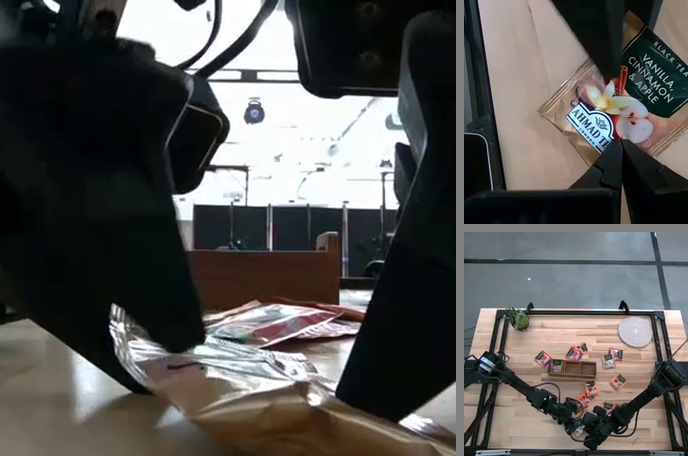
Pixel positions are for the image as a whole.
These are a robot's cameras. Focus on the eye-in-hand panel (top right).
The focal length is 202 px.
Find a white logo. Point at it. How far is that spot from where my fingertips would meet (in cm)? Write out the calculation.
Where the fingertips would meet: pixel (624, 146), depth ≈ 10.9 cm
White logo: pixel (601, 127), depth ≈ 9.3 cm
Ahead = object depth − fingertip depth = 9.3 − 10.9 = -1.6 cm
Right of the fingertips ≈ -1.2 cm
Down from the fingertips ≈ -1.1 cm
Distance = √(ahead² + right² + down²) = √((-1.6)² + (-1.2)² + (-1.1)²) = 2.3 cm
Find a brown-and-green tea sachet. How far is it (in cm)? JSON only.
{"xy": [650, 93], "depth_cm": 8.9}
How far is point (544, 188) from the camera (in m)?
0.098
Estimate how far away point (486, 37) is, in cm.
13.1
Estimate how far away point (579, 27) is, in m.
0.085
